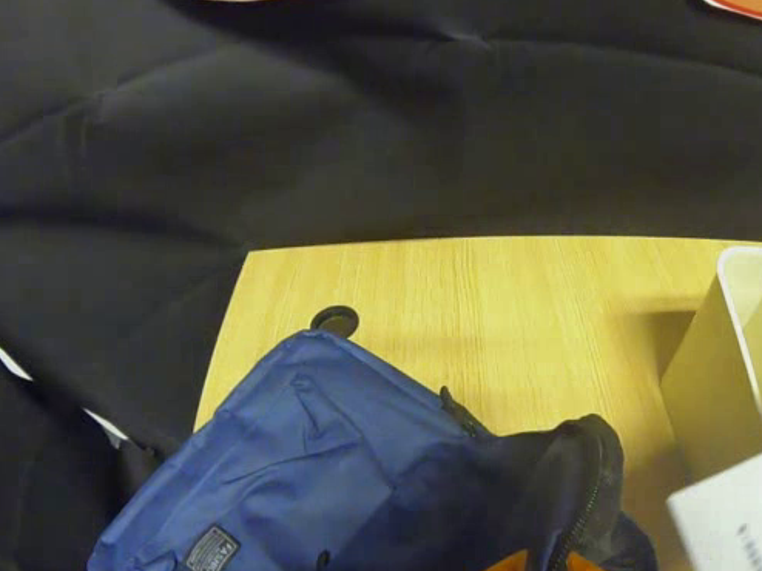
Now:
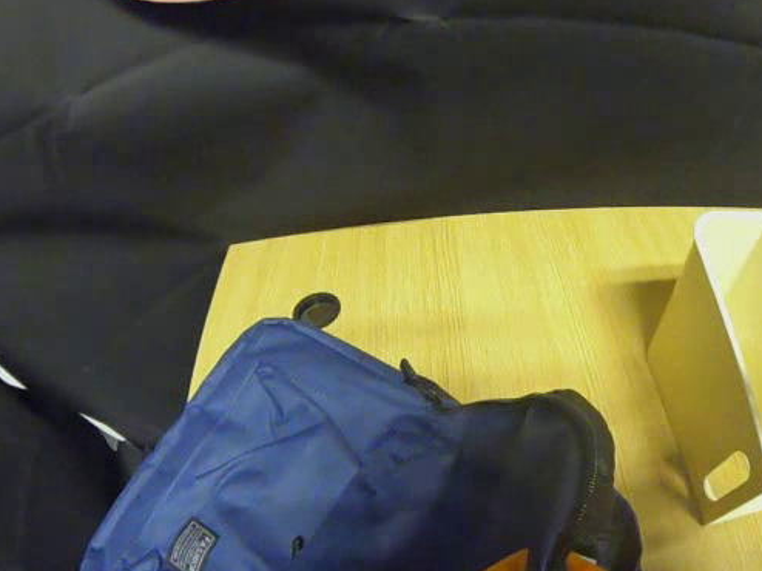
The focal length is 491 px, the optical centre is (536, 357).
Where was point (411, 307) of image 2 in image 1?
[429, 325]
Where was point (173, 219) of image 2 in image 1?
[196, 221]
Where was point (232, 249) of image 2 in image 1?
[251, 255]
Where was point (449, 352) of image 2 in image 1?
[466, 372]
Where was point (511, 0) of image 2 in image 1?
[553, 27]
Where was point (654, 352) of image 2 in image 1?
[669, 382]
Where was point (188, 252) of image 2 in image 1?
[208, 255]
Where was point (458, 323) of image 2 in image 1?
[476, 343]
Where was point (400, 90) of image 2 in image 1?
[436, 109]
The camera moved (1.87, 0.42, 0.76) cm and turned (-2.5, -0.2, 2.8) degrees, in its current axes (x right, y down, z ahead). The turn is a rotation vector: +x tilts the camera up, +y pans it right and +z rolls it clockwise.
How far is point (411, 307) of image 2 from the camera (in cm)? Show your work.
Same point in image 1: (429, 325)
Lens distortion: too large to triangulate
Depth ≈ 51.3 cm
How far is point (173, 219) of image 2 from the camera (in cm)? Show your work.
Same point in image 1: (196, 221)
Lens distortion: too large to triangulate
Depth ≈ 42.6 cm
